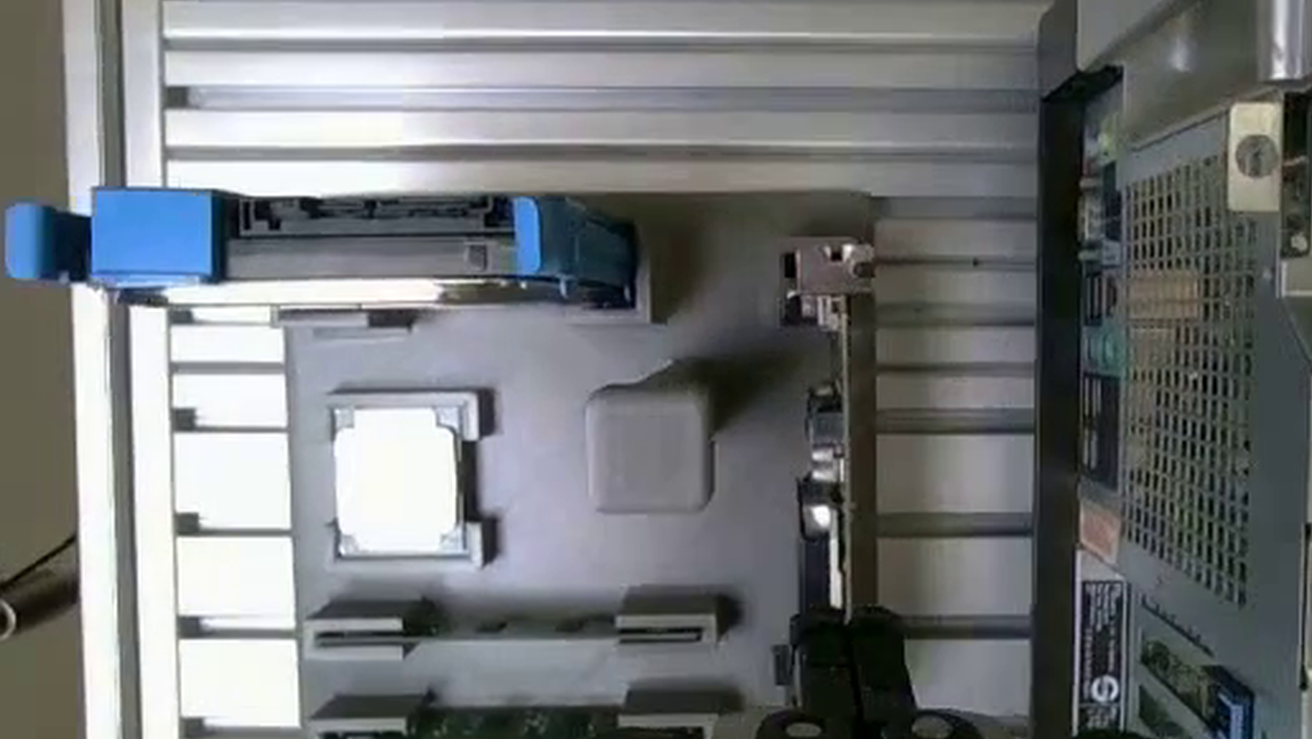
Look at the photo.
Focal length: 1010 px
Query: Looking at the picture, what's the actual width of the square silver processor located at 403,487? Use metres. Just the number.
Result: 0.048
